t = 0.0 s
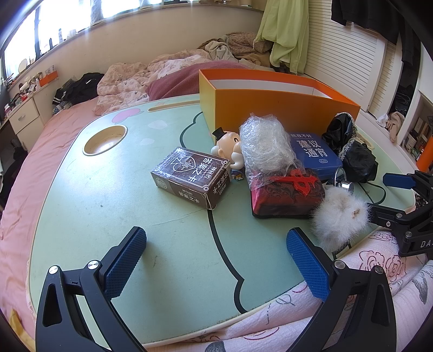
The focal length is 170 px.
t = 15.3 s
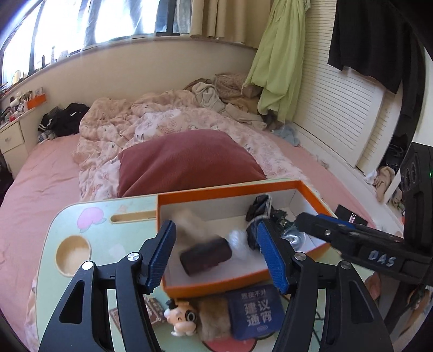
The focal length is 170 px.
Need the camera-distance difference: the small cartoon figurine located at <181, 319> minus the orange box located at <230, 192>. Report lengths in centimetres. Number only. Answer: -10.7
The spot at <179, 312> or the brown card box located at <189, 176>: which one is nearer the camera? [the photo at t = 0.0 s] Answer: spot at <179, 312>
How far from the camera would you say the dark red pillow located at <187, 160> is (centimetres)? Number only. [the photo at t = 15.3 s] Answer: 30.5
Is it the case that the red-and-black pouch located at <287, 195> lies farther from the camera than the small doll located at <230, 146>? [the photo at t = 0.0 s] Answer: No
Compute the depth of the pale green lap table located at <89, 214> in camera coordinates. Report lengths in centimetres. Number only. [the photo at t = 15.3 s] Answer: 20.6
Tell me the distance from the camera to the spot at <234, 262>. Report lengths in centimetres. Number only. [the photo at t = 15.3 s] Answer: 17.8
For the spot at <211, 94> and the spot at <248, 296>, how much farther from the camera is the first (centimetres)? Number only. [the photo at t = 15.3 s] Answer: 77.6
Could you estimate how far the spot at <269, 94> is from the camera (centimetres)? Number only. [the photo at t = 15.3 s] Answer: 79.3
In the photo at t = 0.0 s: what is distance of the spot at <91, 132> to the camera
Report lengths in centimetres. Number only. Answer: 23.0
